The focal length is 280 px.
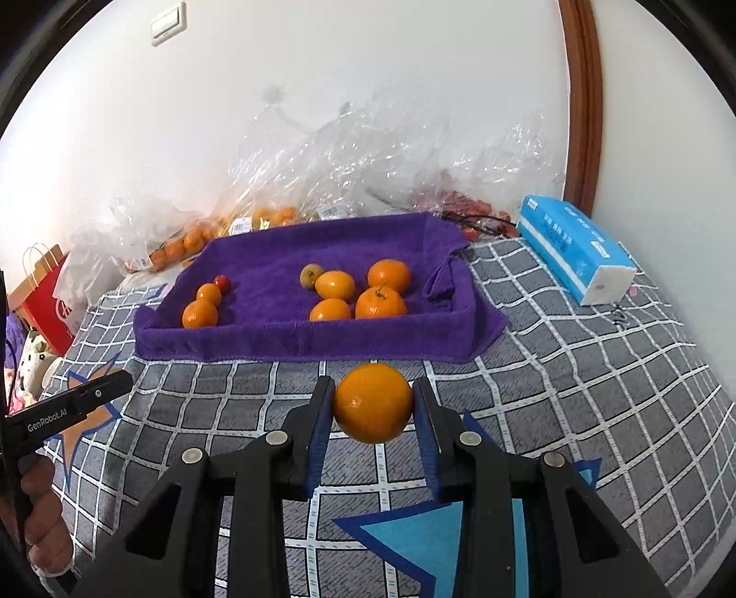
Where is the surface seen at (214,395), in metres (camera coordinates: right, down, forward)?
(-0.138, 0.071, 0.210)

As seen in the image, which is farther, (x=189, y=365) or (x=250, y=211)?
(x=250, y=211)

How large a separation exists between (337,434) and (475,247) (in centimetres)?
27.6

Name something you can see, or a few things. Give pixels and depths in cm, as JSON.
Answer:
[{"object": "plush towel", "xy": [275, 257], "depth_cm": 36.9}, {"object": "grey bedcover", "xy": [598, 368], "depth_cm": 18.1}, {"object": "rectangular tissue pack", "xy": [574, 243], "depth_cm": 23.5}]

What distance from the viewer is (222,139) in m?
0.40

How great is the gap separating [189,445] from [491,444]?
213 mm

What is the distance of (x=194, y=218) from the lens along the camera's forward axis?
1.428ft

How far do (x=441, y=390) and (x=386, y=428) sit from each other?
4.06 inches

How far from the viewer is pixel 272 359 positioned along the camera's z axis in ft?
0.76

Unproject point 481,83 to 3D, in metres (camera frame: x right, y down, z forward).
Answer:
(0.192, -0.408, 0.351)

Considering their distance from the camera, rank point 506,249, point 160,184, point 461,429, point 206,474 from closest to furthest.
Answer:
point 206,474
point 461,429
point 506,249
point 160,184

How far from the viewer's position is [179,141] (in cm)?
38.6

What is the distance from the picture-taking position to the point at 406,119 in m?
0.41

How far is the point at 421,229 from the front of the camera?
35.0 cm

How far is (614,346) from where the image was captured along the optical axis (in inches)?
7.54

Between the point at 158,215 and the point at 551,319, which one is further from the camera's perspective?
the point at 158,215

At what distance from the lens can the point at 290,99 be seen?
37.1 cm

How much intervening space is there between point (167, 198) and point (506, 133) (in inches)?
26.54
